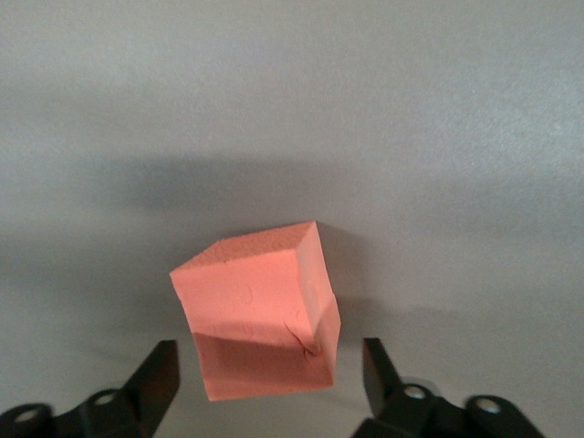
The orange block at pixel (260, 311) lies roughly 0.03 metres from the fingertips.
